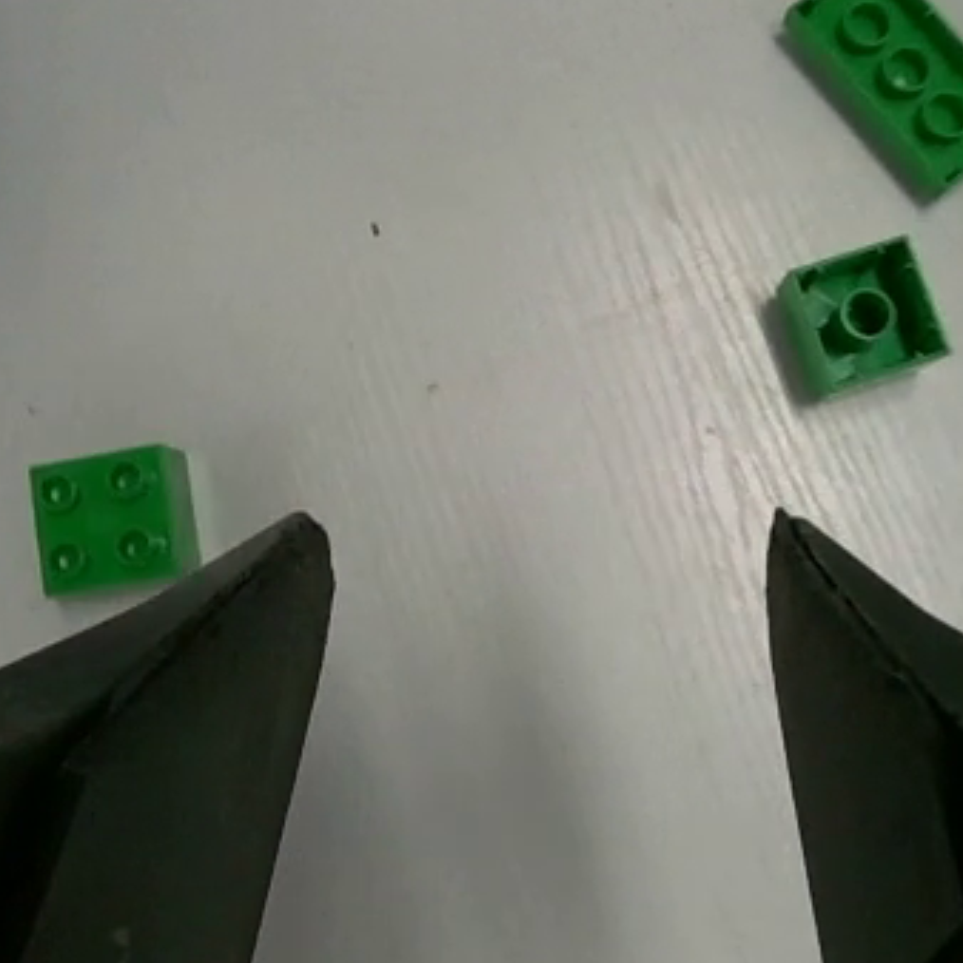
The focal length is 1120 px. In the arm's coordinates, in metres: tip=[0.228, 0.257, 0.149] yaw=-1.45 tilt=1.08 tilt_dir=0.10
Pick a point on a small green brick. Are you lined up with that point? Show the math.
Small green brick: at (115, 514)
Going straight down, the gripper lands at: (544, 588)
Error right in the picture ≈ -0.102 m
Error up in the picture ≈ 0.015 m
Picture right, in the arm's axes = (cos(yaw), sin(yaw)) = (cos(-1.45), sin(-1.45)) = (0.121, -0.993)
Picture up, in the arm's axes = (-sin(yaw), cos(yaw)) = (0.993, 0.121)
Move = error right · picture right + error up · picture up = -0.102 · (0.121, -0.993) + 0.015 · (0.993, 0.121) = (0.003, 0.103) m
Goal = tip + move = (0.228, 0.257) + (0.003, 0.103) = (0.231, 0.360) m
Distance to move = √(0.003² + 0.103²) = 0.103 m
Lined up (within 0.02 m)? 0.103 ≥ 0.02, so no
